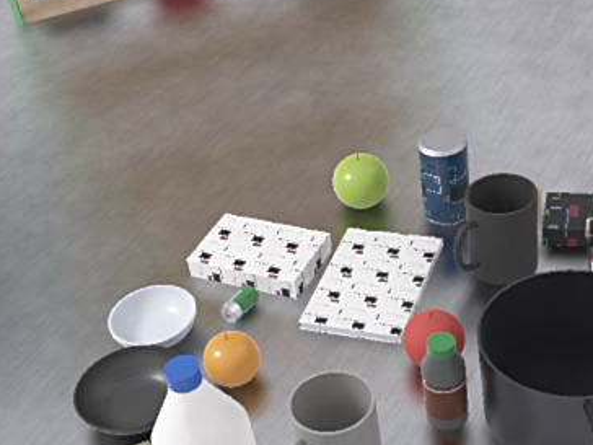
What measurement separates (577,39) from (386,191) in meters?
0.51

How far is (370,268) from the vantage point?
4.706 ft

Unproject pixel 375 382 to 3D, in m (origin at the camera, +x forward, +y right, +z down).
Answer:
(1.283, 0.094, 0.190)

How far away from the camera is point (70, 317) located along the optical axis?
1467 millimetres

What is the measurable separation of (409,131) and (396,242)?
0.29 metres

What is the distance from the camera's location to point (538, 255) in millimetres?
1424

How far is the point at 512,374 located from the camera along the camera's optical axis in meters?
1.25

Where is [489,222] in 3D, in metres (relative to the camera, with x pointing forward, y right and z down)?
(1.333, 0.237, 0.000)

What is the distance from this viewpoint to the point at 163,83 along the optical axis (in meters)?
1.95

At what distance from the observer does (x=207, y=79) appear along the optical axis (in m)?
1.94

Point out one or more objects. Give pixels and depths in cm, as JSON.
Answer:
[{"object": "can", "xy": [443, 175], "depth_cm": 144.8}, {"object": "pot", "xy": [577, 357], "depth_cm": 126.0}]

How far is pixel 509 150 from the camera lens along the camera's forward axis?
5.330ft

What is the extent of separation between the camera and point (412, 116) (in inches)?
68.54

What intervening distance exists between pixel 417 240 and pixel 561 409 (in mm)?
433

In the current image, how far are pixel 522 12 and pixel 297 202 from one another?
0.64m
